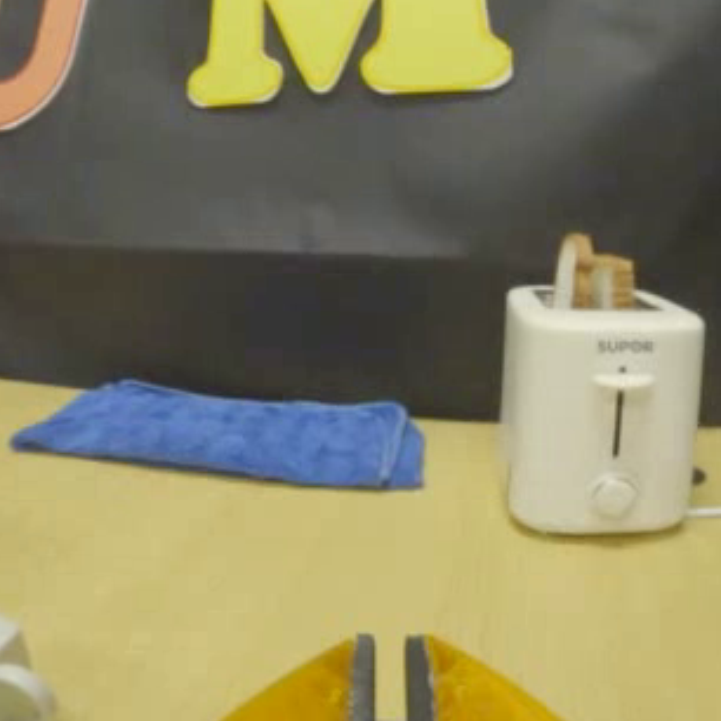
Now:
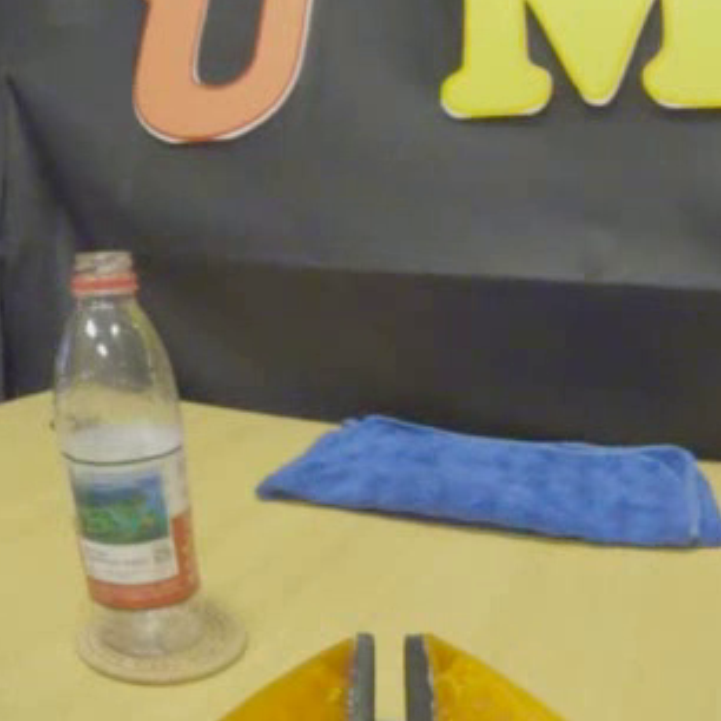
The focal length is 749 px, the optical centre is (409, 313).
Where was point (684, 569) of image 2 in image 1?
[372, 508]
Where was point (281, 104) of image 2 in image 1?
[53, 97]
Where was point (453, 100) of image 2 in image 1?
[197, 90]
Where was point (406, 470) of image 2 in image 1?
[139, 423]
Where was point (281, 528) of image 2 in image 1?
[25, 475]
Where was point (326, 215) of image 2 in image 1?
[85, 199]
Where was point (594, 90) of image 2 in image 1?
[318, 79]
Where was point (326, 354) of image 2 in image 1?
[87, 327]
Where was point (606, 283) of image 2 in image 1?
[322, 255]
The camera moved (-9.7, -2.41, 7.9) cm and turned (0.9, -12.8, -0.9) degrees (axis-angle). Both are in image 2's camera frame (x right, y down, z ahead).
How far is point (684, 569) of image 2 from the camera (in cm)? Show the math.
In image 1: (372, 508)
Lens distortion: too large to triangulate
Depth by eye ≈ 45.4 cm
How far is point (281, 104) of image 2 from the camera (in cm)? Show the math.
In image 1: (53, 97)
Lens distortion: too large to triangulate
Depth by eye ≈ 82.4 cm
